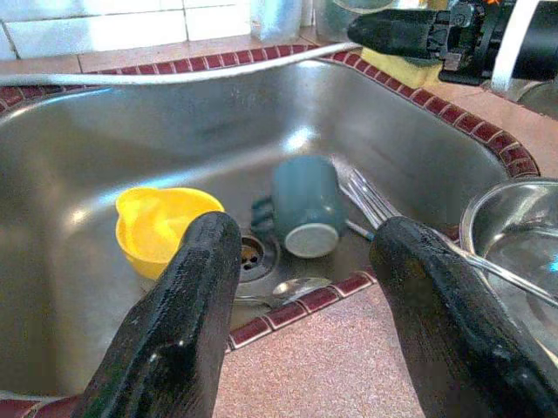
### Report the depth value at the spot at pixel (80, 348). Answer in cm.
~29.5 centimetres

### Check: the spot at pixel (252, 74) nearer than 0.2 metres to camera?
no

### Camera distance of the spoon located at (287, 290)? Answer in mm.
~359 millimetres

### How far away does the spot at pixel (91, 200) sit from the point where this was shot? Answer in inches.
~15.9 inches

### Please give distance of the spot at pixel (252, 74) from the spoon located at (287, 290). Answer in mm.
~263 millimetres

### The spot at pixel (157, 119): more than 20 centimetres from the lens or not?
yes

